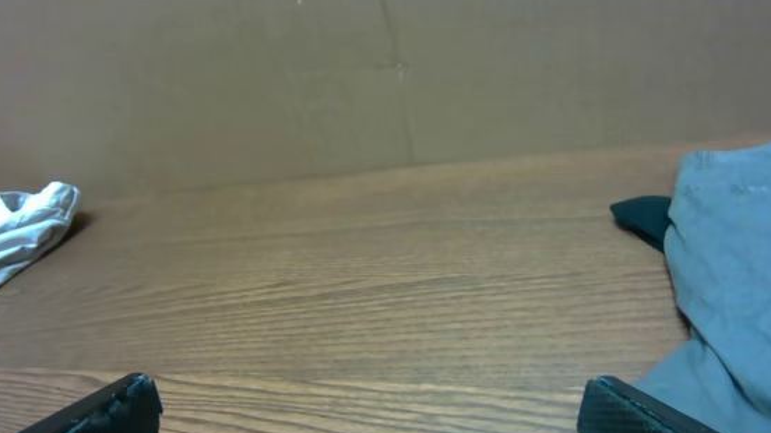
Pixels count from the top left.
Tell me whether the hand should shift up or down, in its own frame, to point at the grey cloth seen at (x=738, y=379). down
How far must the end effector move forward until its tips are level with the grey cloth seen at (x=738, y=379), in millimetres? 119 millimetres
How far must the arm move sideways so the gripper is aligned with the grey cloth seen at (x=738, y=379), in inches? 7.9 inches right
